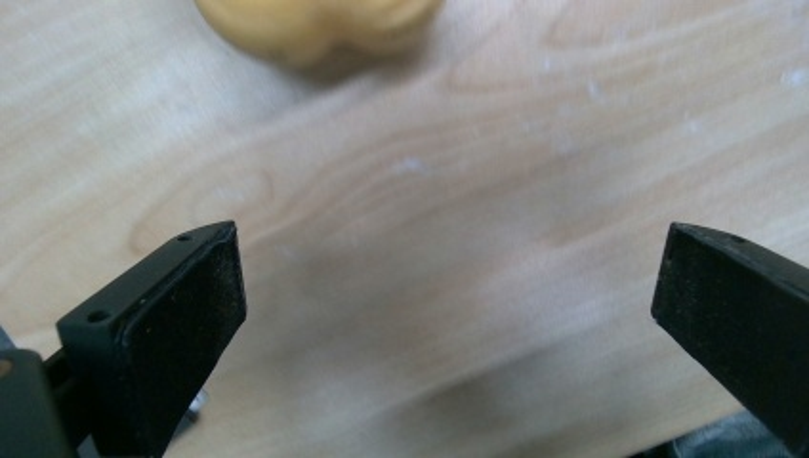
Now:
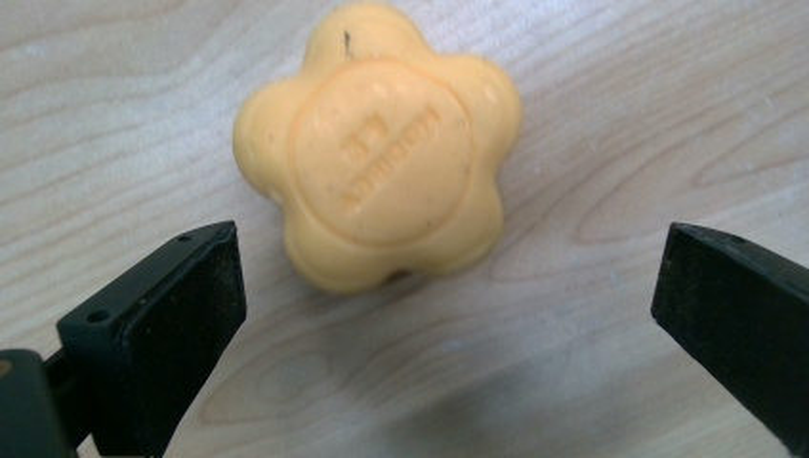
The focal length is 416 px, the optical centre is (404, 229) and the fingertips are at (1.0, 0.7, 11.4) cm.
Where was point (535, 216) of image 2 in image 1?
[501, 11]
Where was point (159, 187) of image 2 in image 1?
out of view
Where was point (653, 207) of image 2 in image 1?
[639, 3]
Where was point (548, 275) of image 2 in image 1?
[517, 84]
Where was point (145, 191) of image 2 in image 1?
out of view
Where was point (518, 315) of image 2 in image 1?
[482, 133]
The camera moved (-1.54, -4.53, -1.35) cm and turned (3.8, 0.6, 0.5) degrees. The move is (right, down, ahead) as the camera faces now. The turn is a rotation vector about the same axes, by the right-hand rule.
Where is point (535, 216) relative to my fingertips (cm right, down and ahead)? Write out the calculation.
Match in image 1: (501, 11)
Lens distortion: small
Without the rotation = (501, 11) rotated by (-3.8, -0.6, -0.5) degrees = (492, 45)
Disparity in y = 45 - 216 = -171 px
Pixels from centre = 45 - 229 = -184 px
Depth = (focal length × move down - pixels from centre × move ahead) / disparity = (416 × (-4.53) - (-184) × (-1.35)) / (-171) = (-1884.48 - 248.4) / (-171) = -2132.88 / (-171) = 12.5 cm
Right of the camera = (x - centre x) × depth / focal length = (535 - 404) × 12.5 / 416 = 3.9 cm
Down from the camera = (y - centre y) × depth / focal length = (216 - 229) × 12.5 / 416 = -0.4 cm
Offset = (right, down, depth) - fingertips = (3.9, -0.4, 12.5) - (1.0, 0.7, 11.4) = (2.9, -1.1, 1.1) cm
Between the fingers? maybe
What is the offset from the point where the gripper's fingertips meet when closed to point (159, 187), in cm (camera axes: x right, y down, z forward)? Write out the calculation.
Match in image 1: out of view, so can't triangulate
Estimated depth ≈ 11.9 cm
Right of the camera = (x - centre x) × depth / focal length = (159 - 404) × 11.9 / 416 = -7.0 cm
Down from the camera = (y - centre y) × depth / focal length = (187 - 229) × 11.9 / 416 = -1.2 cm
Offset = (right, down, depth) - fingertips = (-7.0, -1.2, 11.9) - (1.0, 0.7, 11.4) = (-8.0, -1.9, 0.5) cm
Between the fingers? no
